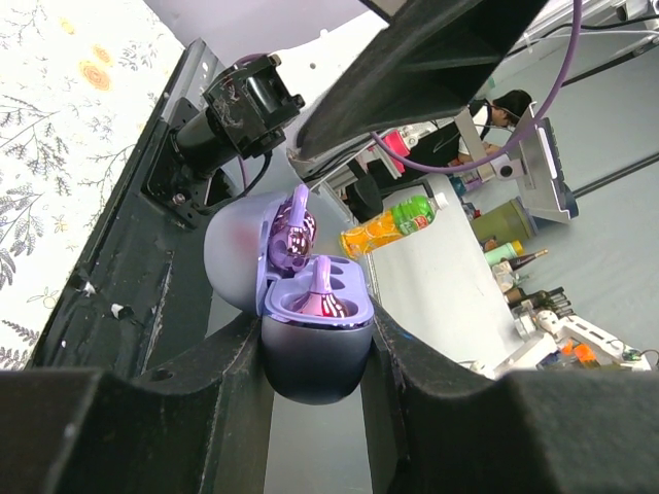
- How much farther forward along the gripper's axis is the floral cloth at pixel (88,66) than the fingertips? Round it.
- I'd say 32 centimeters.
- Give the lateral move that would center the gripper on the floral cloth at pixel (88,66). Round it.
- Approximately 24 centimeters left.
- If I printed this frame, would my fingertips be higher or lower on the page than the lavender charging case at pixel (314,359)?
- The fingertips are higher in the frame.
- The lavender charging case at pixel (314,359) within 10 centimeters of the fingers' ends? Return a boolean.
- True
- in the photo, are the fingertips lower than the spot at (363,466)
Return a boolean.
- False.
